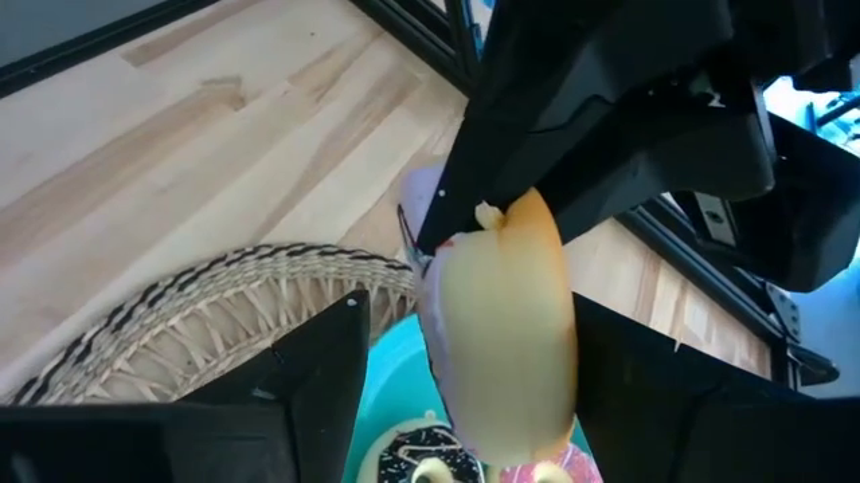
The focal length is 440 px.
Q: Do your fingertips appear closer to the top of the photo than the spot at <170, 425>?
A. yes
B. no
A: A. yes
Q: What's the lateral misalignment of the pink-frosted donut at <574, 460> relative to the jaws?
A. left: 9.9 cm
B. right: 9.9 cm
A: B. right: 9.9 cm
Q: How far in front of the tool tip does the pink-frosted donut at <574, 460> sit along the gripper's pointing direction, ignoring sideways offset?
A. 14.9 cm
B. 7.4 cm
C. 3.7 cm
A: A. 14.9 cm
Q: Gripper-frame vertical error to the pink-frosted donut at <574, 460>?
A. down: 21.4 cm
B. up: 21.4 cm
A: A. down: 21.4 cm
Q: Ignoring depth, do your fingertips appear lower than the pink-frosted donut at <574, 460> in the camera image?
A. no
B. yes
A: A. no
